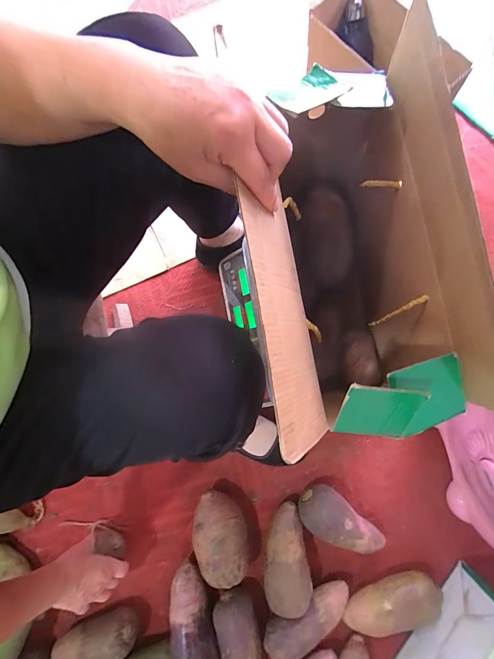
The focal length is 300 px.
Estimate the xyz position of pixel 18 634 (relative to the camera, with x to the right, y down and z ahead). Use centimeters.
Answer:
(-40.6, 55.6, 59.5)

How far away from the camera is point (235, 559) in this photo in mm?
530

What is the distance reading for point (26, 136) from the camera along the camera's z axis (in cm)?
28.4

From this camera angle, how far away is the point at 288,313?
251 millimetres

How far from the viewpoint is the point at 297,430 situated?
222 mm

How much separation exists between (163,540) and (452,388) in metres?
0.633

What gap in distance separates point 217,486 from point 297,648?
29.0cm

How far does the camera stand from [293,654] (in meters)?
0.507

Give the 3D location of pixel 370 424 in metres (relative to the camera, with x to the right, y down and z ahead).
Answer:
(0.117, 0.089, 0.267)

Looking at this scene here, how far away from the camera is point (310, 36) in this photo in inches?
20.48

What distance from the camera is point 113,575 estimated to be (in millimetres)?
532

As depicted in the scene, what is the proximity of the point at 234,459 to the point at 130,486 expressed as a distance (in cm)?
22.1

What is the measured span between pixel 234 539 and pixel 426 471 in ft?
1.315

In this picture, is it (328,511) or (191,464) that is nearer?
(328,511)

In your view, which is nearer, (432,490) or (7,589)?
(7,589)

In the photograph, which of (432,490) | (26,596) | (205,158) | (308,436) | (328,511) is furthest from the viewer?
(432,490)

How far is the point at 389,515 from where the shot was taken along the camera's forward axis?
1.899 ft

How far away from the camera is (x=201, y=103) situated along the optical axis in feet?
0.614

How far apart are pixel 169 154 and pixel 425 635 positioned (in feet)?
2.752

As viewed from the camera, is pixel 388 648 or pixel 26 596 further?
pixel 388 648

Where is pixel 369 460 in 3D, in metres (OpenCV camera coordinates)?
(0.259, 0.271, 0.595)

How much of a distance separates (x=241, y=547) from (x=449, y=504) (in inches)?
16.46

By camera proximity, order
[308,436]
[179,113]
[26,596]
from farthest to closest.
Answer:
[26,596] > [308,436] > [179,113]
